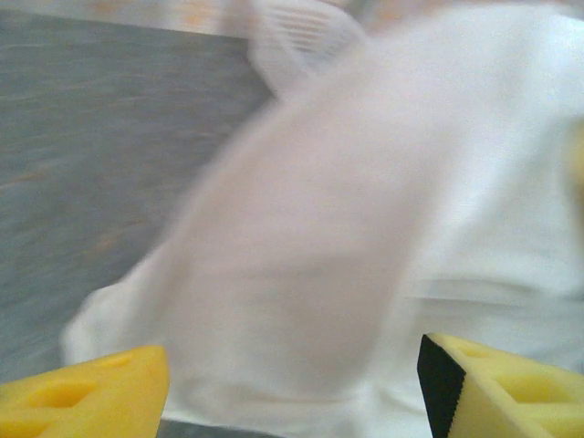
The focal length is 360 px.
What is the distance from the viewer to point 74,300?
32.6 centimetres

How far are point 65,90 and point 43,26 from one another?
11.1 cm

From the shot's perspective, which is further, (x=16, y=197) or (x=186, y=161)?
(x=186, y=161)

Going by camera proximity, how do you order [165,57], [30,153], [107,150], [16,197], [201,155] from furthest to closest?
[165,57] > [201,155] > [107,150] > [30,153] > [16,197]

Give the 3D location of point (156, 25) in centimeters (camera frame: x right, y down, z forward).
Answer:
(-21.1, -31.4, 57.3)

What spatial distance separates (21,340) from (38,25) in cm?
40.4

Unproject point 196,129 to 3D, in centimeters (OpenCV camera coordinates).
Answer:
(-12.9, -12.9, 51.0)

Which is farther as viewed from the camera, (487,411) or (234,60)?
(234,60)

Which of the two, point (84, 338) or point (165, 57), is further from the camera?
point (165, 57)

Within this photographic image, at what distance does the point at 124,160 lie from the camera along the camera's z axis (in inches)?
16.77

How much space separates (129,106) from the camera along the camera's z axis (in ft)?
1.541

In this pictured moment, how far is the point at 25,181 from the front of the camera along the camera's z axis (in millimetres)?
356

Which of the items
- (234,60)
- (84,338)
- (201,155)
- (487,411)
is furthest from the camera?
(234,60)

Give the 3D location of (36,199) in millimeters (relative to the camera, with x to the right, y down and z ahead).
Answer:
(-250, -20, 353)

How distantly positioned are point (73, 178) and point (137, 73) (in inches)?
8.09

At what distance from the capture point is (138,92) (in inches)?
19.24

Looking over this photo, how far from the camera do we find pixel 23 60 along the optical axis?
0.424 meters

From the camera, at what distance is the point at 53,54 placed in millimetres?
450

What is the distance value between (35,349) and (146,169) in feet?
0.733

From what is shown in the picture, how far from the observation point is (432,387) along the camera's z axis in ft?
0.278

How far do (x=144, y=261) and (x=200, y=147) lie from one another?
190mm

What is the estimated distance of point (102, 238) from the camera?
1.204 feet

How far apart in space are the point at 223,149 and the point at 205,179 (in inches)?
2.63
